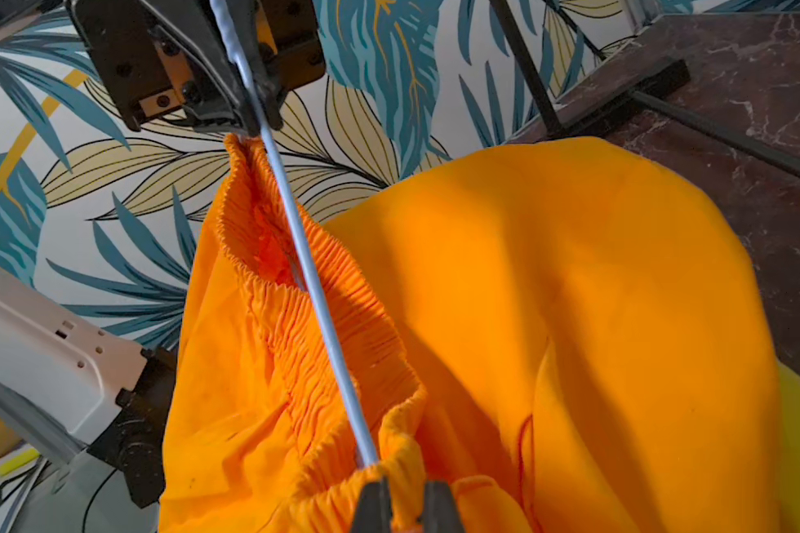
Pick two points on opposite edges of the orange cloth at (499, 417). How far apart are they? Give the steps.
Physical span ≈ 25.9 cm
Opposite edges: (170, 417), (776, 417)
Span in pixels = 776 - 170 = 606 px
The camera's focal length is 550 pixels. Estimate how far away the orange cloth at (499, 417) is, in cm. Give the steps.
Distance from the camera = focal length · physical span / span in pixels = 550 · 25.9 / 606 = 23.5 cm
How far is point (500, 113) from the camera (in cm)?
84.0
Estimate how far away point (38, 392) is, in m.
0.412
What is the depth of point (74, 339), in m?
0.423
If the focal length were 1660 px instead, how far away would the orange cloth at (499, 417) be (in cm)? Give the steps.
Distance from the camera = focal length · physical span / span in pixels = 1660 · 25.9 / 606 = 70.9 cm
